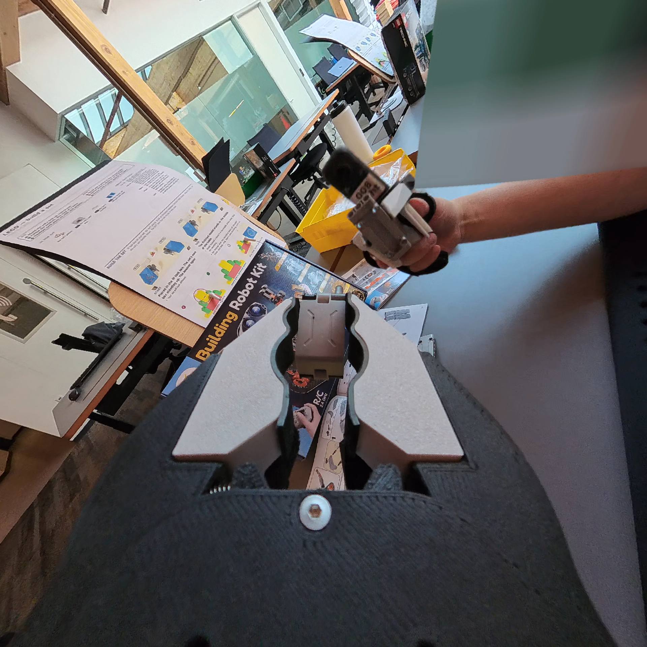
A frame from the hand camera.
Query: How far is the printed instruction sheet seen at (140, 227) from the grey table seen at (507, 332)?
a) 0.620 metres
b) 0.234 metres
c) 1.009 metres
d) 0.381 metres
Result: a) 0.620 metres
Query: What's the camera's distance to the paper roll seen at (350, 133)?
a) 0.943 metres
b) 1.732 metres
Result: a) 0.943 metres
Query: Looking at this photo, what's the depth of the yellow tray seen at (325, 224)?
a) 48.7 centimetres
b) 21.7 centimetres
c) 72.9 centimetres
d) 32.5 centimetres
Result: c) 72.9 centimetres
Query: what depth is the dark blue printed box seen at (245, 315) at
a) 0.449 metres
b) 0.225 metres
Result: a) 0.449 metres
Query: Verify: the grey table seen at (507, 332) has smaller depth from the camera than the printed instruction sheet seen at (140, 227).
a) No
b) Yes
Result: b) Yes
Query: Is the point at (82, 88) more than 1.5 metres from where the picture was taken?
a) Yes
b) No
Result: a) Yes
